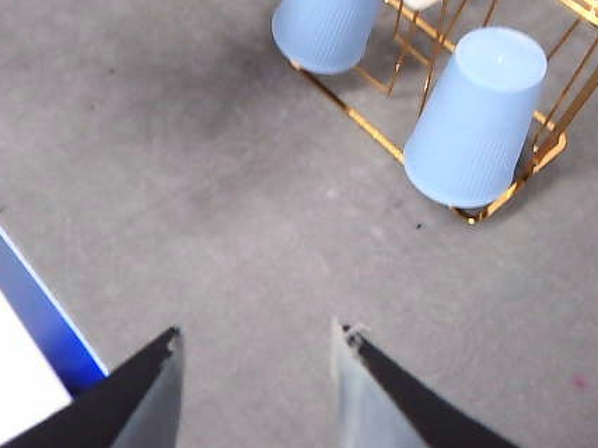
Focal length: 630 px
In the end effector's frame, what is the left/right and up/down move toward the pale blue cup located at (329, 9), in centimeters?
4.2cm to the right and 5.0cm up
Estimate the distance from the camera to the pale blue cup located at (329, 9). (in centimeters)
About 45.2cm
